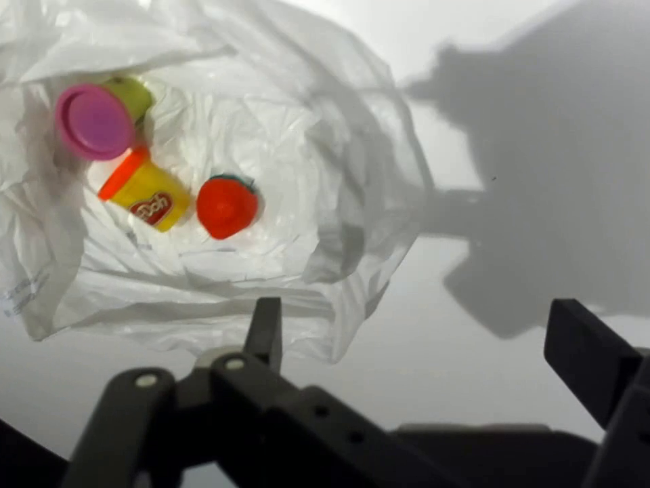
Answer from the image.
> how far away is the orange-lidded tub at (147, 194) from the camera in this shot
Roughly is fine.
about 37 cm
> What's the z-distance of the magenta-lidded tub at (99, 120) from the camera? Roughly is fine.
about 33 cm
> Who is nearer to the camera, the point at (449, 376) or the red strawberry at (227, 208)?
the red strawberry at (227, 208)
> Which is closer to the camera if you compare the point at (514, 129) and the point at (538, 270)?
the point at (514, 129)
